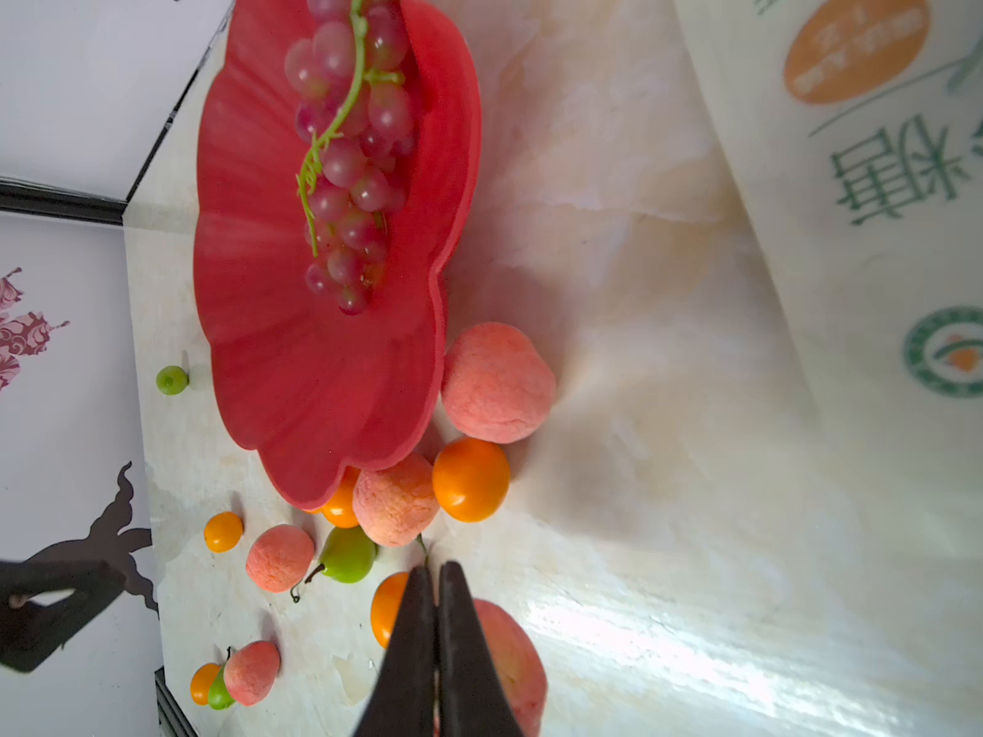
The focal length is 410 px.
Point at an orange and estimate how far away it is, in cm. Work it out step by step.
Location: (470, 471)
Edge pixels: (432, 471), (507, 489)
Size in pixels = sqrt((507 - 432)^2 + (489 - 471)^2) = 77 px
Real size: about 3.0 cm
Distance from the camera = focal length * real size / size in pixels = 410 * 3.0 / 77 = 16.0 cm
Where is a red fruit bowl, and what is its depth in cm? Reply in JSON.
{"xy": [327, 382], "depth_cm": 25.2}
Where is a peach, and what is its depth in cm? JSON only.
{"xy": [511, 648], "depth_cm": 11.0}
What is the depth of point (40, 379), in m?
0.634
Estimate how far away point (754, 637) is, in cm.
12.1
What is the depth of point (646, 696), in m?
0.144
